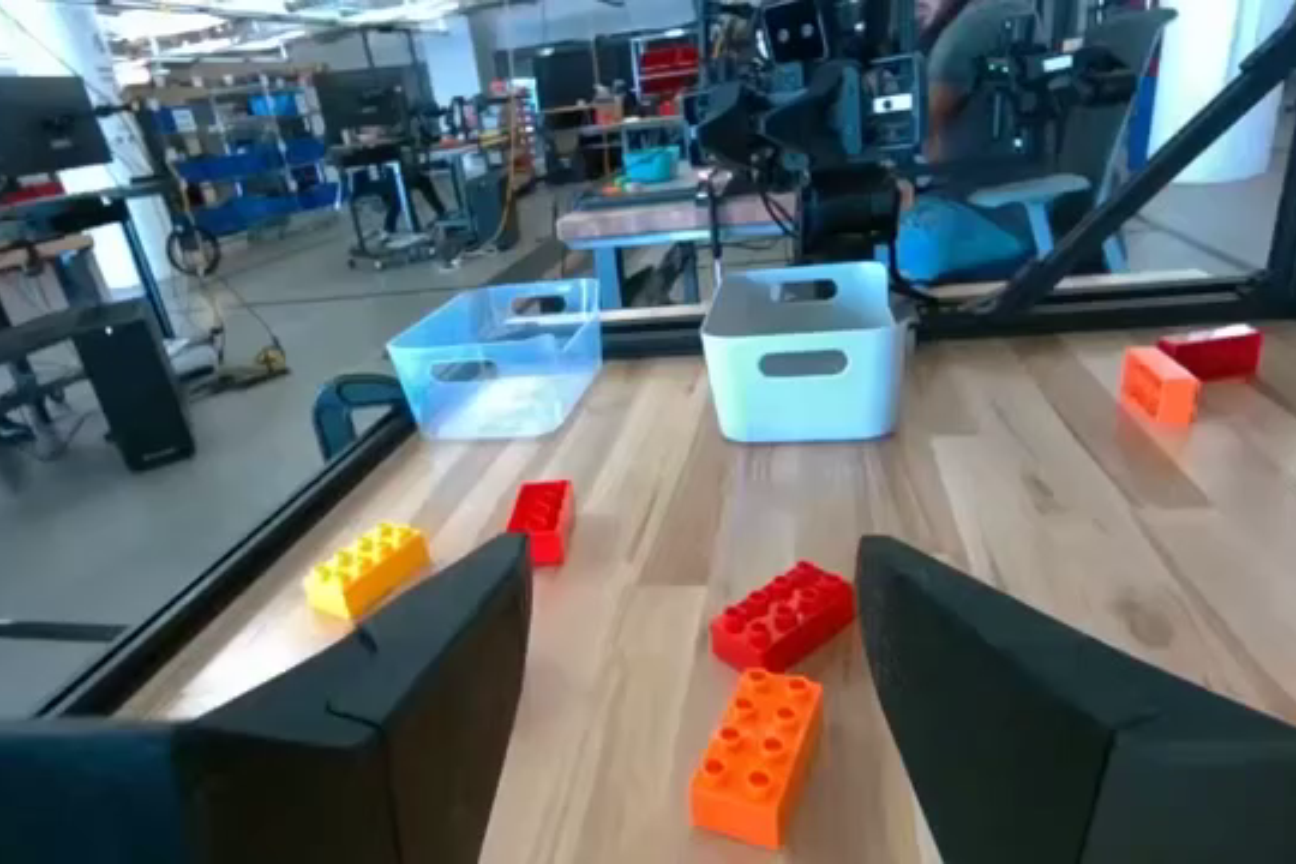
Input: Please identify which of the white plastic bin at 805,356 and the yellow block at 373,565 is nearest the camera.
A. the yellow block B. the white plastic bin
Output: A
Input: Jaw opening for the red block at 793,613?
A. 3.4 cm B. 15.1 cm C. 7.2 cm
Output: A
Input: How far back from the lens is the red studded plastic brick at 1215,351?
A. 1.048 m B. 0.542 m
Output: B
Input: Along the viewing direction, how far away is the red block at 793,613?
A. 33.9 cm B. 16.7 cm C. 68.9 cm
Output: A
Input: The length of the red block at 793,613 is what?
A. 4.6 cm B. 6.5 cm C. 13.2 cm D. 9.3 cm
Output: B
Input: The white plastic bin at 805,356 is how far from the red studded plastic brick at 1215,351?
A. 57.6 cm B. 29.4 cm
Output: B
